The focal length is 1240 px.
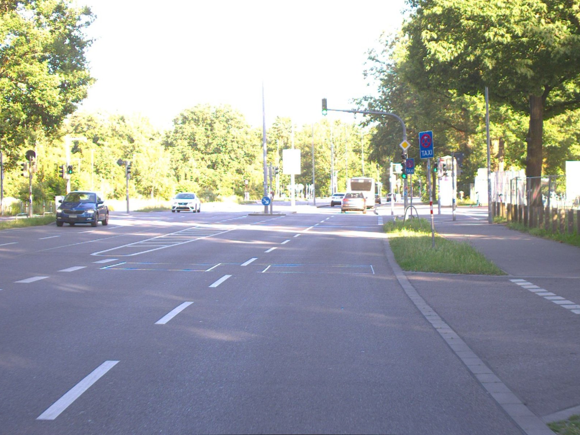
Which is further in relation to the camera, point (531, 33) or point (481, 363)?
point (531, 33)

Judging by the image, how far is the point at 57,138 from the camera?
6072cm

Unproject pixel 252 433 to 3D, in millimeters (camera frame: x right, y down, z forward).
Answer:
(-245, 1386, 8032)

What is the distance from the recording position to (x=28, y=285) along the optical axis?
1978cm

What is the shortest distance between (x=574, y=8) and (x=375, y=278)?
64.7 feet

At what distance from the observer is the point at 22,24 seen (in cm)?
5365

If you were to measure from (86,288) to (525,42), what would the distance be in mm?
24986

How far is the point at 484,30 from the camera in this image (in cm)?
4152

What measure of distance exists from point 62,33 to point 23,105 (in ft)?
12.5

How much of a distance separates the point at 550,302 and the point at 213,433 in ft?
33.9

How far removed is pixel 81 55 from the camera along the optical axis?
5904cm

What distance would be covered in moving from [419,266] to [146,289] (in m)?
7.88

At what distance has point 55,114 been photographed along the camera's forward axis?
64649 millimetres

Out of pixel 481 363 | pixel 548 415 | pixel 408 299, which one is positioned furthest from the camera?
pixel 408 299

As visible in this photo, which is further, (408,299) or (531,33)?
(531,33)

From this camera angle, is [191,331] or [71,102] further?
[71,102]

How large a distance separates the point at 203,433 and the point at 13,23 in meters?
44.9

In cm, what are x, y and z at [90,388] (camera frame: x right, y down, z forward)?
(-155, 132, 968)

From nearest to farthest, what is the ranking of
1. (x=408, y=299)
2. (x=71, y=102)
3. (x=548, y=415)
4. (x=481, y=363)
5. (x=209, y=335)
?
(x=548, y=415), (x=481, y=363), (x=209, y=335), (x=408, y=299), (x=71, y=102)

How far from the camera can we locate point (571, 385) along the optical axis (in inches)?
393

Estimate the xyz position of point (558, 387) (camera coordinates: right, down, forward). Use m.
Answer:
(2.14, 1.34, 9.89)

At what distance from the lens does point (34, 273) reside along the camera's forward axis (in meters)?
22.3

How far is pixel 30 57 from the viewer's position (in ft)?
185
